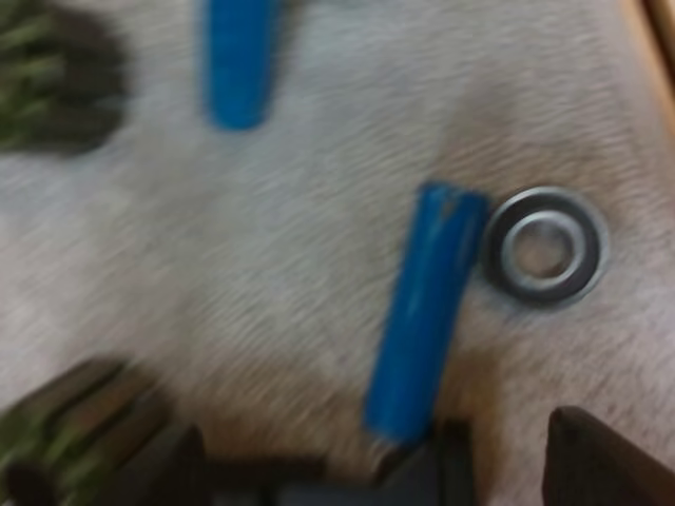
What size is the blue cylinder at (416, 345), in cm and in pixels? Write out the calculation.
Actual size ≈ 6.8 cm
Edges: (392, 439), (458, 187)
Size in the image = √((458 - 392)² + (439 - 187)²) = 260 px
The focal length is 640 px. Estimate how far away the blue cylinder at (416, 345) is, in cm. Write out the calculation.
Distance = focal length × actual size / size in the image = 640 × 6.8 / 260 = 16.7 cm
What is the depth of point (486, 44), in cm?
15.9
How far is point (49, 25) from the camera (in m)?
0.144
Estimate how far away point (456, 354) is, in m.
0.171
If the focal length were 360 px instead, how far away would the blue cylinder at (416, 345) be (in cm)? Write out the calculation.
Distance = focal length × actual size / size in the image = 360 × 6.8 / 260 = 9.4 cm
